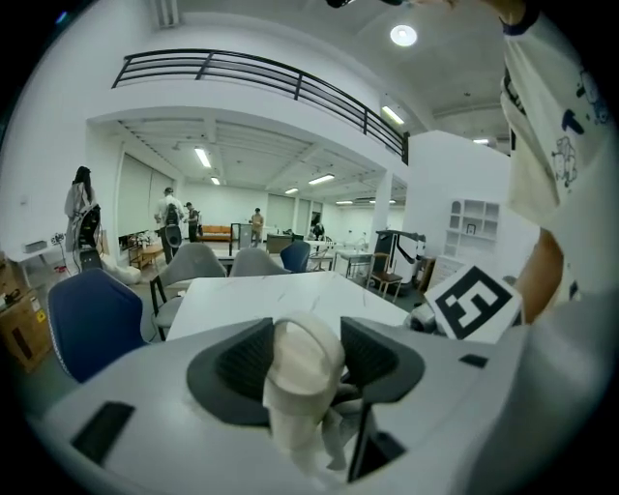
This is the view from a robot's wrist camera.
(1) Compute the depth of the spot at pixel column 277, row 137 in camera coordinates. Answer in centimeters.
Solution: 234.5 centimeters.
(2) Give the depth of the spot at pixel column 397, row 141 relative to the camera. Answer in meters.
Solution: About 2.875 meters from the camera.
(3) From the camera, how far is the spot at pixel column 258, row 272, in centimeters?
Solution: It's roughly 102.4 centimeters from the lens.
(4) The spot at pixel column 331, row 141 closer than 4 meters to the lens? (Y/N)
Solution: Y
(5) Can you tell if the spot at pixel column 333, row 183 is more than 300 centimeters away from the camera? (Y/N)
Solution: Y
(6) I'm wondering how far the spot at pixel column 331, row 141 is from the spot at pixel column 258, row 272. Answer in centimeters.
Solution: Estimated: 221.1 centimeters.
